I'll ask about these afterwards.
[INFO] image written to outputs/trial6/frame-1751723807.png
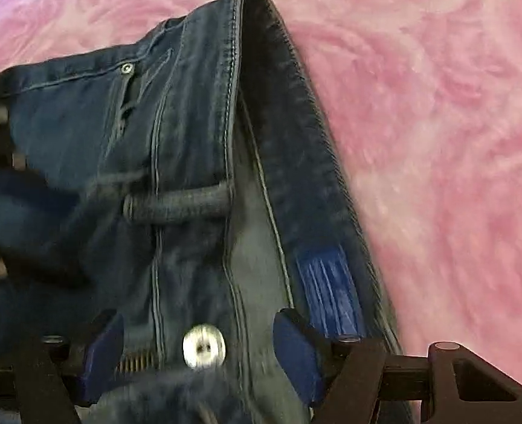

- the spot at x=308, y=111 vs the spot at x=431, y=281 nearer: the spot at x=431, y=281
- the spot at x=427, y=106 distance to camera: 227mm
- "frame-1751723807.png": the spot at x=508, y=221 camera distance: 187mm
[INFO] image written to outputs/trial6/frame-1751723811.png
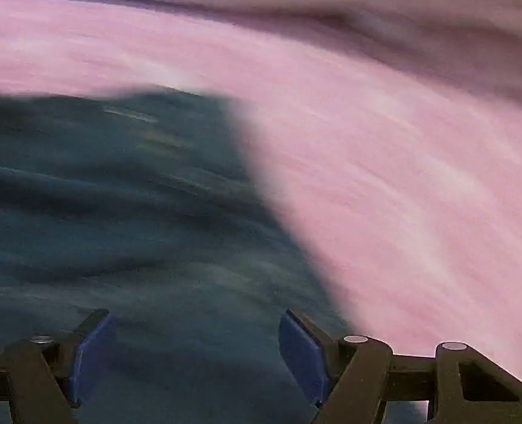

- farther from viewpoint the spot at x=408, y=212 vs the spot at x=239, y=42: the spot at x=239, y=42
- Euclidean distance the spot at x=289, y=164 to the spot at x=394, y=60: 304mm
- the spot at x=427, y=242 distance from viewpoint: 399mm
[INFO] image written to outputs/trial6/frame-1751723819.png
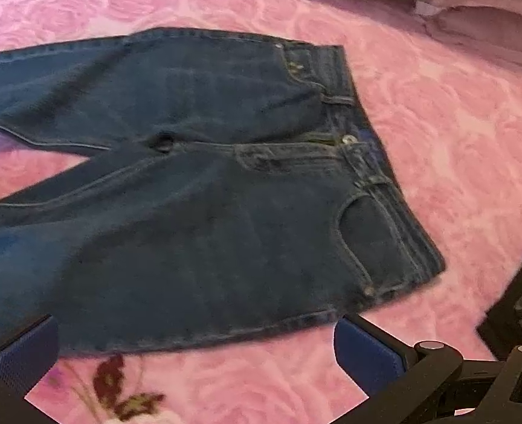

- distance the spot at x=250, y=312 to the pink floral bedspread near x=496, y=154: 477mm
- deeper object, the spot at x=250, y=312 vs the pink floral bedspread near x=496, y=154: the pink floral bedspread near x=496, y=154
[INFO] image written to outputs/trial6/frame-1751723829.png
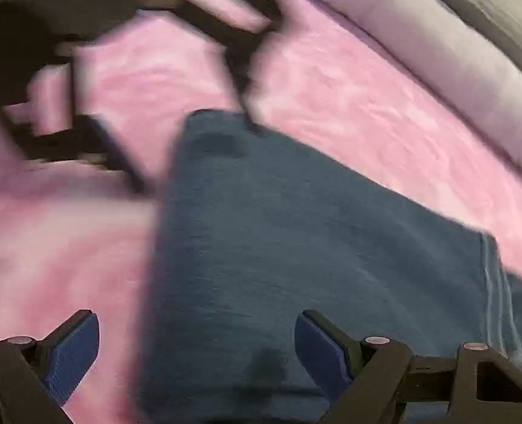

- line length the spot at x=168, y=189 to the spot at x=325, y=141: 161mm
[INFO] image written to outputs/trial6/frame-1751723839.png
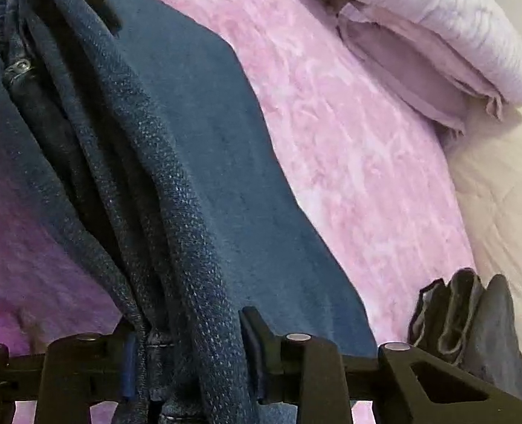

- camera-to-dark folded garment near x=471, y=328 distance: 482mm
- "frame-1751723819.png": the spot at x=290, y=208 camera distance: 511mm
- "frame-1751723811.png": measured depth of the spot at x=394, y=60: 609mm
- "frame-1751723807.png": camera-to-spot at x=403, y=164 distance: 217mm
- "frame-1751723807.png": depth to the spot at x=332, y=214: 201mm
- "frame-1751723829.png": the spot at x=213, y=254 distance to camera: 217mm
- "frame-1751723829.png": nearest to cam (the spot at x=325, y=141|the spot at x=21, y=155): the spot at x=21, y=155
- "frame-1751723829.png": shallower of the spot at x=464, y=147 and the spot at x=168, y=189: the spot at x=168, y=189
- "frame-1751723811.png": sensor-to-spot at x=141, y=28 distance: 511mm
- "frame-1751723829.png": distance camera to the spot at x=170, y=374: 169mm
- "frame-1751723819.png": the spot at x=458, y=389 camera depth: 82mm
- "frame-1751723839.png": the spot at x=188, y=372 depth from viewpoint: 102mm
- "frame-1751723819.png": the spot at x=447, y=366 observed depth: 83mm
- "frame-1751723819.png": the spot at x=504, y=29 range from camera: 762mm
